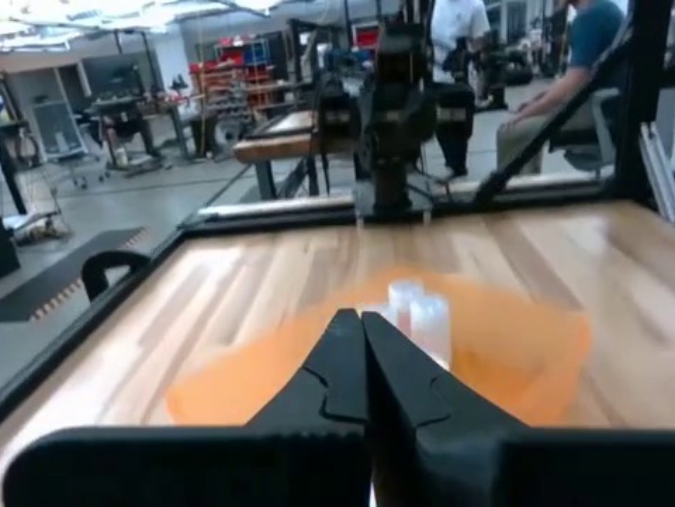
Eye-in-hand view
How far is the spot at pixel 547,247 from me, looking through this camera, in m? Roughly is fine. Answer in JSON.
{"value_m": 0.63}

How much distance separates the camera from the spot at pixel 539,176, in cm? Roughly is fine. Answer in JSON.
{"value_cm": 86}

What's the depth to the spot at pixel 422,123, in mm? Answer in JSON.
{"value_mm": 569}

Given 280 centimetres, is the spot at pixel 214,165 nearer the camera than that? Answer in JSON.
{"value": false}

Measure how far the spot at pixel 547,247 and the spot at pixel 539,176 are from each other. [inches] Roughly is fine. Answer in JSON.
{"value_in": 11}

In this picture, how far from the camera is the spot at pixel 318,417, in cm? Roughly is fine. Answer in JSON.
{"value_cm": 6}

